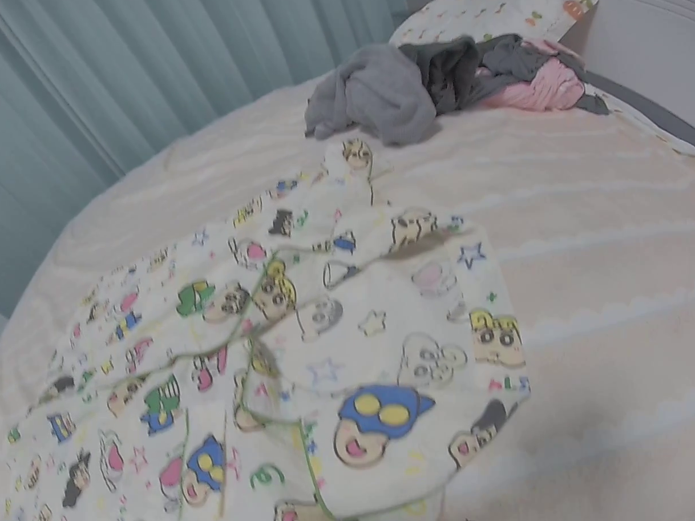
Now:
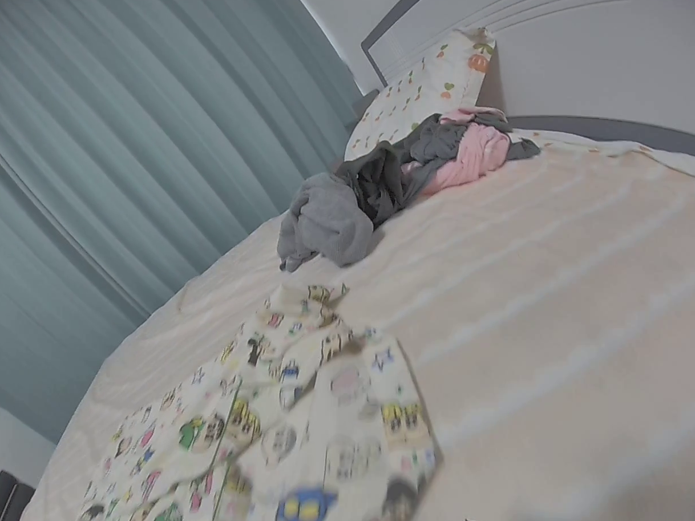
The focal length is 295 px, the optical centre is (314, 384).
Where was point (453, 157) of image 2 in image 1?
[528, 80]
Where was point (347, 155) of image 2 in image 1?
[395, 40]
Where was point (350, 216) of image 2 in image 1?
[415, 95]
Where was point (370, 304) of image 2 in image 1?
[429, 189]
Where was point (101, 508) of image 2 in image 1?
[70, 380]
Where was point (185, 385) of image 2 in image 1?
[182, 245]
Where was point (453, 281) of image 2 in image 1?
[526, 197]
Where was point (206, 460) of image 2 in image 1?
[221, 333]
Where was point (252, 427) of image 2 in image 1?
[286, 298]
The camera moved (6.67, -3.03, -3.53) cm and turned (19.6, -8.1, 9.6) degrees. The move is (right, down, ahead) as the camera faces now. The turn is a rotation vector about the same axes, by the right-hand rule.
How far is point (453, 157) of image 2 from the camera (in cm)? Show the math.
In image 1: (528, 80)
Lens distortion: too large to triangulate
Depth ≈ 41.0 cm
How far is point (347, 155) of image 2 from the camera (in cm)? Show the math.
In image 1: (395, 40)
Lens distortion: too large to triangulate
Depth ≈ 91.6 cm
